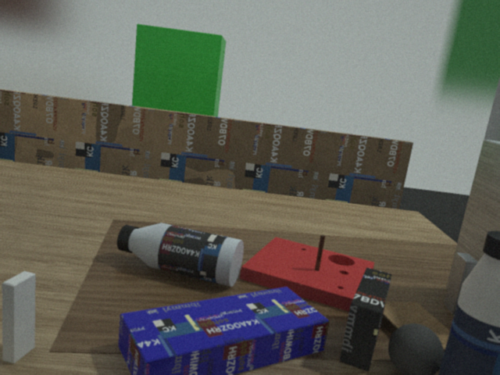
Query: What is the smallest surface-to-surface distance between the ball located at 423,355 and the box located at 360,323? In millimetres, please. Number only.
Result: 10
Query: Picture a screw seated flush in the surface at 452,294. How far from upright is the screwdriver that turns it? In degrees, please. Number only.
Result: 90
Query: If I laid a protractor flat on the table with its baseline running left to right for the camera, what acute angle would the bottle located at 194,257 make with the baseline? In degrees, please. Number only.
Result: 15
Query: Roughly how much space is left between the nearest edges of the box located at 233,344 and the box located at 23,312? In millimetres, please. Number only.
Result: 62
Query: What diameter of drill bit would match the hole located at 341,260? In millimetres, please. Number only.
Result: 33
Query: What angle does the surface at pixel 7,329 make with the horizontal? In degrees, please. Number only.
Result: 90
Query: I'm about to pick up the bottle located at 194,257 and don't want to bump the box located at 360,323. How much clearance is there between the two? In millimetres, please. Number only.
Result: 128
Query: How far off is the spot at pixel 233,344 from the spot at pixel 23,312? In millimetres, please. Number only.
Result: 153
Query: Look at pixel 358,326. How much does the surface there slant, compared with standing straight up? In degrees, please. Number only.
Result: 0
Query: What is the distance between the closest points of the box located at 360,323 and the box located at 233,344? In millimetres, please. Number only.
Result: 15
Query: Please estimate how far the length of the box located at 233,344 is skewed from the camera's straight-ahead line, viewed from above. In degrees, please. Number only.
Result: 58
